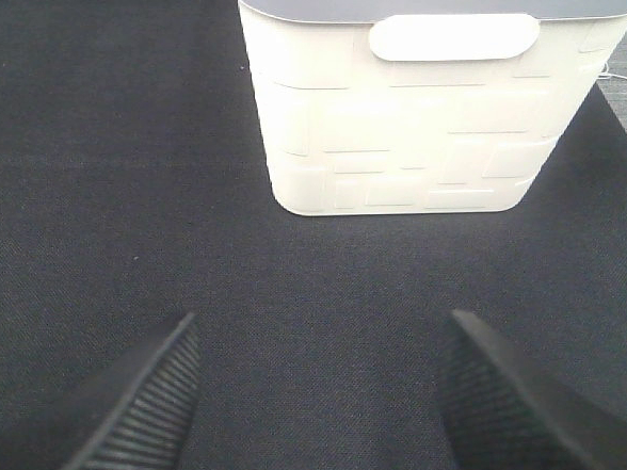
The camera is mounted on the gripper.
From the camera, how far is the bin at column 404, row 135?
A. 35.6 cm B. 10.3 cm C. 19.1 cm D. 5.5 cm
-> A
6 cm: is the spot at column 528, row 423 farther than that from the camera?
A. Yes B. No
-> A
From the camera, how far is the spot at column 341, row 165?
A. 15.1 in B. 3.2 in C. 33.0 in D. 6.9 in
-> A
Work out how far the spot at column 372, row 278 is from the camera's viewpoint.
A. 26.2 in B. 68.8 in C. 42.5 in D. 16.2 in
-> D
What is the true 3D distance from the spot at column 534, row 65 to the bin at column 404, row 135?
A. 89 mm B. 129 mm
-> A
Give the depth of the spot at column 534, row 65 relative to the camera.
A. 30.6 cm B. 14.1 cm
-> A
